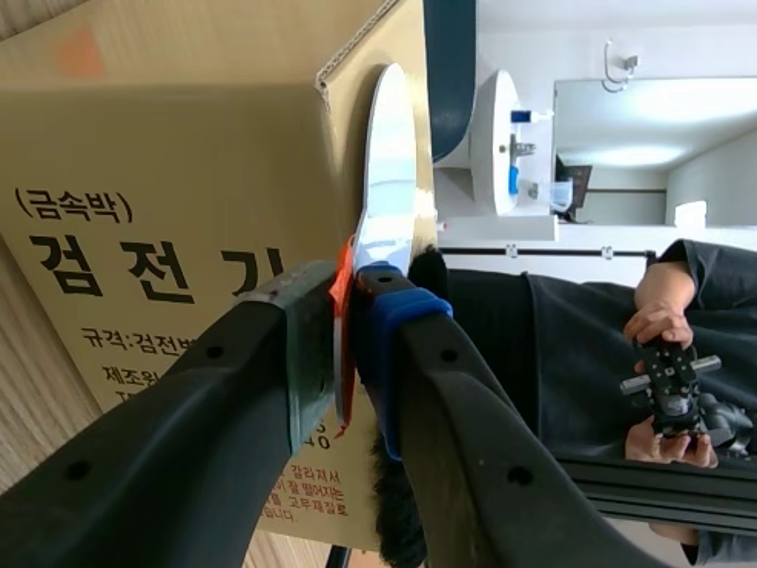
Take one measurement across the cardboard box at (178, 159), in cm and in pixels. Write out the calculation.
Actual size ≈ 13.1 cm
Edge pixels: (9, 248), (422, 31)
Apparent size = √((422 − 9)² + (248 − 31)²) = 467 px
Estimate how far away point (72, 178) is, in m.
0.138
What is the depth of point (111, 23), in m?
0.162
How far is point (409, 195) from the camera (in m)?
0.161
